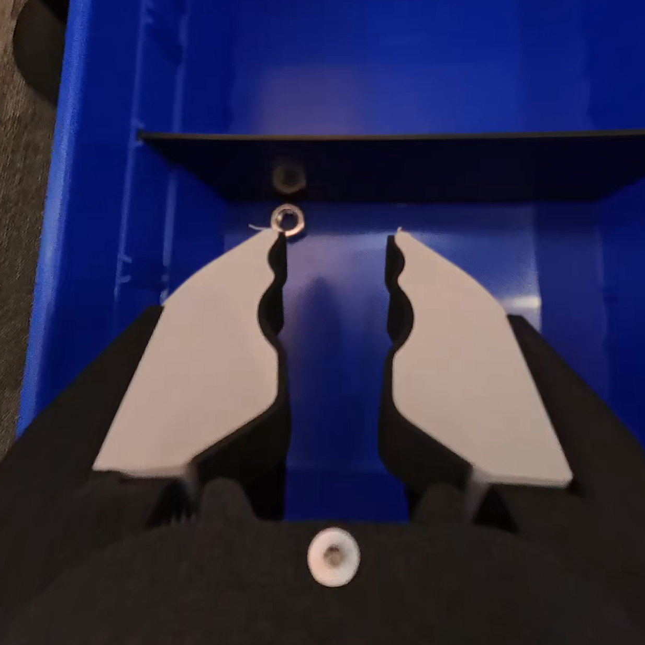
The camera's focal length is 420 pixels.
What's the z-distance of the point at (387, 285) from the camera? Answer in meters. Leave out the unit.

0.124

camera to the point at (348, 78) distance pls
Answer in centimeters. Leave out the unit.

20.7

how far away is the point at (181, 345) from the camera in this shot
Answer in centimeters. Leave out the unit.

8.5

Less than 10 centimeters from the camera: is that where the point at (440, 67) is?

nope

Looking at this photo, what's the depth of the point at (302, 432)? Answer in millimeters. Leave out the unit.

209

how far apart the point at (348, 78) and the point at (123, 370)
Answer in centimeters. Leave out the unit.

19.5

